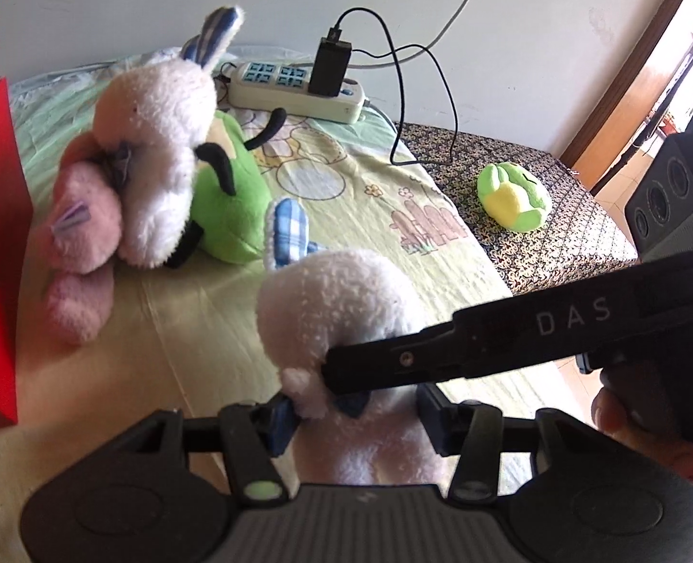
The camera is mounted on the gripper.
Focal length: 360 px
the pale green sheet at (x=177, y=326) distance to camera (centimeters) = 20
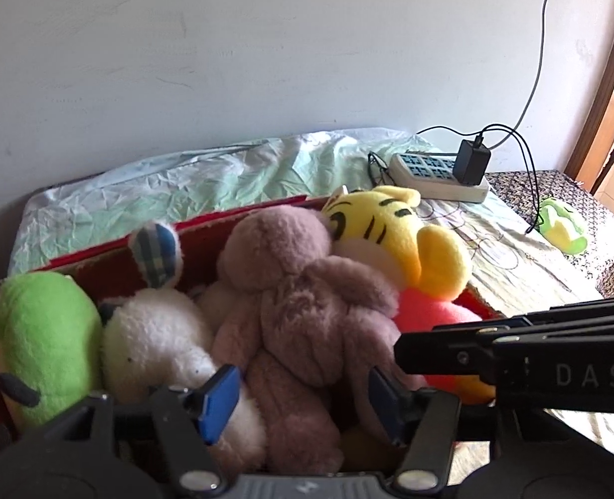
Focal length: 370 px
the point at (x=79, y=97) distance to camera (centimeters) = 44
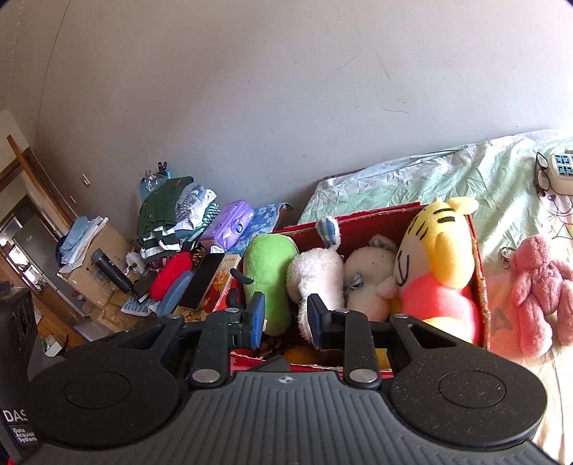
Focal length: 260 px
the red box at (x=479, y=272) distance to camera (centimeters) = 18
